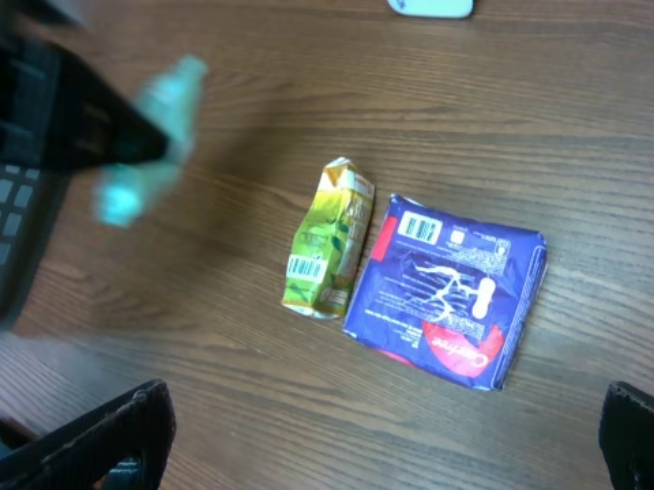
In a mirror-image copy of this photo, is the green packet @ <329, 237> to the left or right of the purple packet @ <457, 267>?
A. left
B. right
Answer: B.
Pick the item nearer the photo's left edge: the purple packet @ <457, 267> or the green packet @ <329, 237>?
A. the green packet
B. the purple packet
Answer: A.
